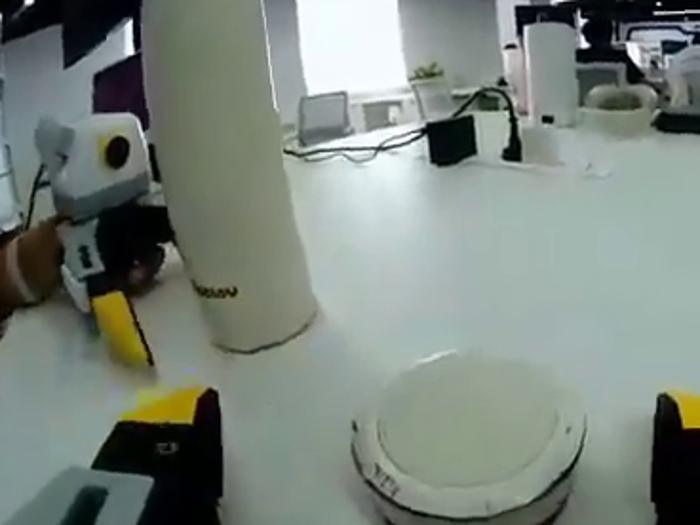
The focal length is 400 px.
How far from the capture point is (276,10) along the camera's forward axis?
4.256 meters

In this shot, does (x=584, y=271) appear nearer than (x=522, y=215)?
Yes

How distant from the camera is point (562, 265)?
8.24 inches

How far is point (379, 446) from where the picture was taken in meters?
0.092

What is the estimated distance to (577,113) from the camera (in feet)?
2.227

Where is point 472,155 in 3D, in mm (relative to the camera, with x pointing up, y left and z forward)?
(148, -167, 519)

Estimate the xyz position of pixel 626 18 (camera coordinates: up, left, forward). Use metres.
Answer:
(1.691, -1.853, 1.902)

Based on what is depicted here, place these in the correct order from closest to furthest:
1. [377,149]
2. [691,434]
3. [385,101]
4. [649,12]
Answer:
[691,434], [377,149], [649,12], [385,101]

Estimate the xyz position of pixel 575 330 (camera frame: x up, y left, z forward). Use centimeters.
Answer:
(-3.2, -9.7, 15.6)

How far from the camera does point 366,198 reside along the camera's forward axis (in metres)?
0.432

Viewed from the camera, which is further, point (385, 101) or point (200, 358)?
point (385, 101)

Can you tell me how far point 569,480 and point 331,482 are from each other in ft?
0.241

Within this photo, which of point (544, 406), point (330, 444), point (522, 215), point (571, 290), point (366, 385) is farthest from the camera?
point (522, 215)

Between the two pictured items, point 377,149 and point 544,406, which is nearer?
point 544,406

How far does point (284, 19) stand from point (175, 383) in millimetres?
5208

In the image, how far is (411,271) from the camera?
0.811 ft

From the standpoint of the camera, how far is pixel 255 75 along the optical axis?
16.1 centimetres

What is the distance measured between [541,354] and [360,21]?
5579mm

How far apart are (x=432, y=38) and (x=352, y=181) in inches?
215.29

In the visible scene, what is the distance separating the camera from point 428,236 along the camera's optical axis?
0.294 m

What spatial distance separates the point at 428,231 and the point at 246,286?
0.551 feet

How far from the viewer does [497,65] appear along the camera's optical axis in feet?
17.437

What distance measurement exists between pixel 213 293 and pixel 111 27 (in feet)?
3.253
